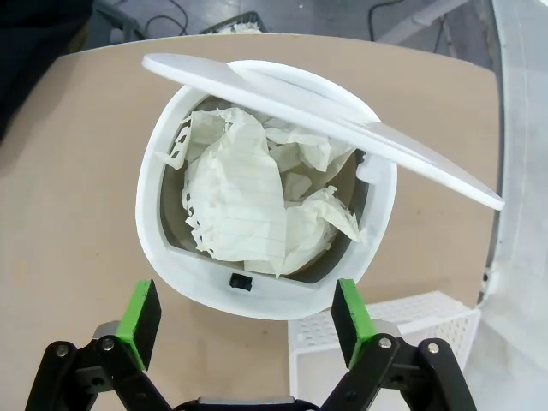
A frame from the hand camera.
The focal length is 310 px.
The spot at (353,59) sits 27.1 centimetres from the camera.
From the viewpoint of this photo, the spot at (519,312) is 108.4 centimetres away.
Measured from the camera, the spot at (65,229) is 26.6 centimetres away.
